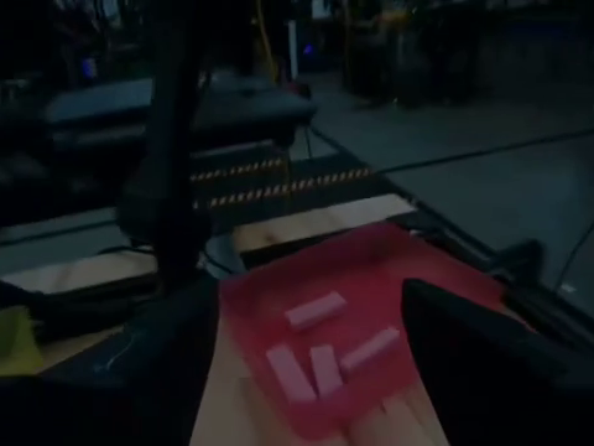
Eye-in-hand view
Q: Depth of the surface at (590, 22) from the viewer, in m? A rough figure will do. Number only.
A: 4.17
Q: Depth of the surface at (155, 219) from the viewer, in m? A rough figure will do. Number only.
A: 0.42
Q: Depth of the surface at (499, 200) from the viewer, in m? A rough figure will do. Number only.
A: 2.43
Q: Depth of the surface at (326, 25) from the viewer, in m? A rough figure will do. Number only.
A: 4.60
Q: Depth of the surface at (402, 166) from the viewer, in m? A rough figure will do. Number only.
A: 2.91
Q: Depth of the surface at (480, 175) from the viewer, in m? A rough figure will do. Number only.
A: 2.73
